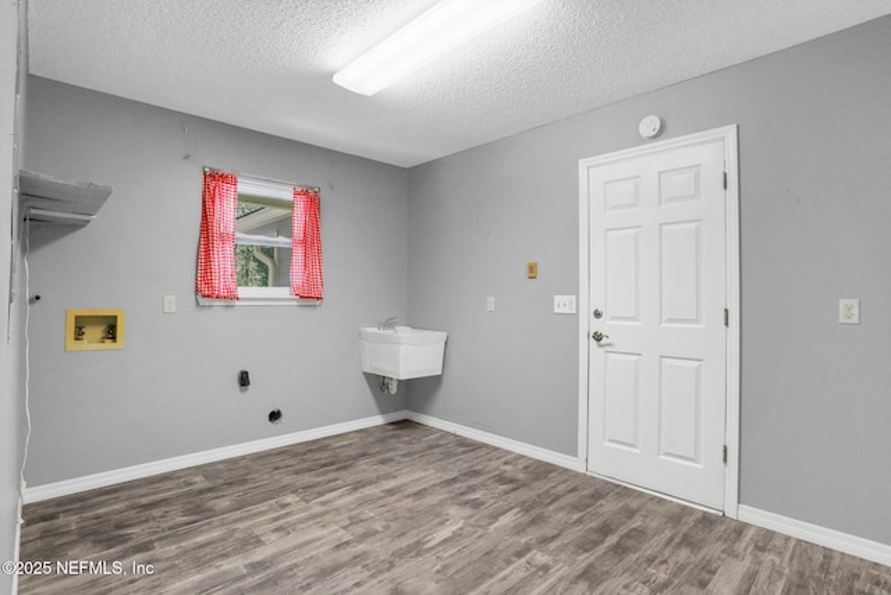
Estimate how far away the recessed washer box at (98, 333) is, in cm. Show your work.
Opposite edges: (65, 330), (124, 330)
Real span ≈ 37.4 cm
Span in the image = 124 - 65 = 59 px
Focal length ≈ 460 px
Distance from the camera = focal length * real span / span in the image = 460 * 37.4 / 59 = 291.6 cm
